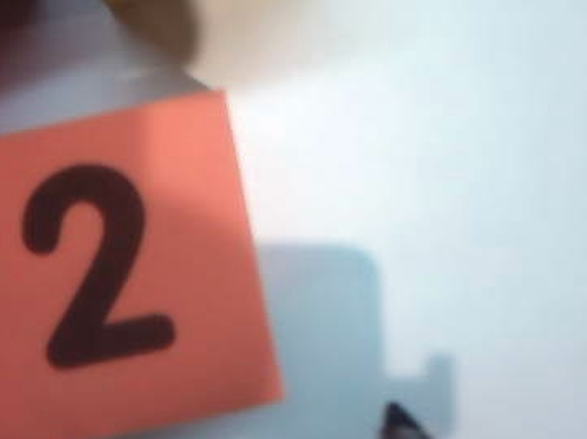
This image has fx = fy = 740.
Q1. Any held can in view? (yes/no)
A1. No

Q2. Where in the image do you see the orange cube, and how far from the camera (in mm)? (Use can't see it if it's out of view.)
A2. (100,274), 117 mm

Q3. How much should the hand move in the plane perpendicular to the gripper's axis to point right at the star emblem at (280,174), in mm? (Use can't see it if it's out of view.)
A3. can't see it

